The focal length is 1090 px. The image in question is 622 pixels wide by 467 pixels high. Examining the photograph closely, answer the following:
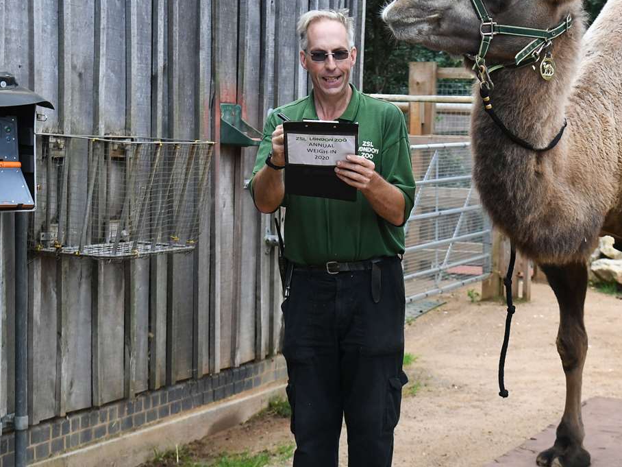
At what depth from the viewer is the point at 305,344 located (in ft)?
14.3

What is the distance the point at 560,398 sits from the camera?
8.06 m

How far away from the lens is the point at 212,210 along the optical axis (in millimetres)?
6745

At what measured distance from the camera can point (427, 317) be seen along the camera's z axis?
11183 mm

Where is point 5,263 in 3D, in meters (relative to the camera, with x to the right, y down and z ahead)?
(-1.44, 0.14, 5.28)

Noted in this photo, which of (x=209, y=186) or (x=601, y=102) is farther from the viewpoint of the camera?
(x=209, y=186)

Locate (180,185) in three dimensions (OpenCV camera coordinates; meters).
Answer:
(-0.74, -0.27, 6.28)

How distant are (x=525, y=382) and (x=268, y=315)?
2.43 metres

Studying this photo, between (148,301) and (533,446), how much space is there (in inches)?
90.5

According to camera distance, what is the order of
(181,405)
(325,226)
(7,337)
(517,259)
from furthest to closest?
1. (517,259)
2. (181,405)
3. (7,337)
4. (325,226)

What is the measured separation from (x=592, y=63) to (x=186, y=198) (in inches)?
98.0

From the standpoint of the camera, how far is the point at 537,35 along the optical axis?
14.2 feet

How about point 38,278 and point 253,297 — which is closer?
point 38,278

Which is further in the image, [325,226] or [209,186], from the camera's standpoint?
[209,186]

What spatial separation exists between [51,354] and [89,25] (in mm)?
1680

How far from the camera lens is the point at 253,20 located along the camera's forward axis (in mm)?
6989

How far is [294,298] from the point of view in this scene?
4.42 metres

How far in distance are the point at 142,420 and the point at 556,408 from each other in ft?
10.3

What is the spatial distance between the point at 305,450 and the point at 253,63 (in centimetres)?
328

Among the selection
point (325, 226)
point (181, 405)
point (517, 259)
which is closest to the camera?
point (325, 226)

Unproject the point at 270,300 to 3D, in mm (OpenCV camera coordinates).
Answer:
(-273, 450, 7397)

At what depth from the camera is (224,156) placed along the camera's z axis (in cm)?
684

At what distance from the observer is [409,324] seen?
10.8 m
